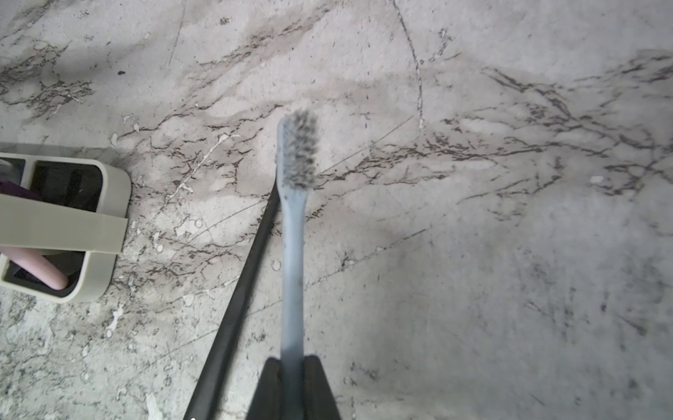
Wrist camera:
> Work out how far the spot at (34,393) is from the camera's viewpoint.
164 mm
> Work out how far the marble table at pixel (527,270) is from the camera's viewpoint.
143 mm
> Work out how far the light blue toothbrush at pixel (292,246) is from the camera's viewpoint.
97 mm
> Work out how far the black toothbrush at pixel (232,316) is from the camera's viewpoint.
151 mm
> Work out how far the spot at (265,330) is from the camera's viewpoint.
153 mm
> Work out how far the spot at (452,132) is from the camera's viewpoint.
160 mm
